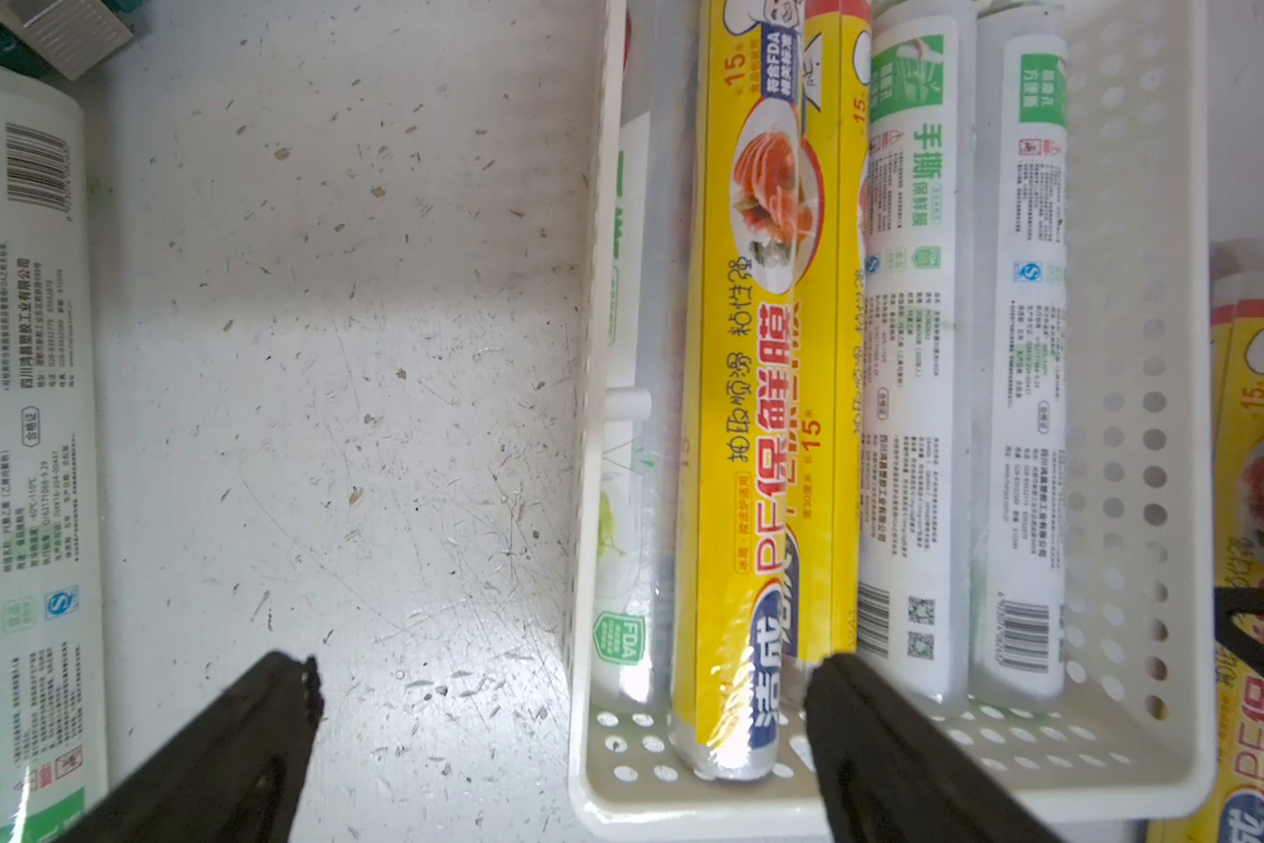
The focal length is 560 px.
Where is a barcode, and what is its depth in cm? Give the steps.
Location: (35, 152)
Edges: (37, 130), (37, 204)
Apparent size = 204 − 130 = 74 px
True size ≈ 2.6 cm
Depth = focal length × true size ÷ apparent size = 560 × 2.6 ÷ 74 = 19.7 cm
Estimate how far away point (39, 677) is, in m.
0.199
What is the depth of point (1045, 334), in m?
0.256
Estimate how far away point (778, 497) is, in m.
0.208
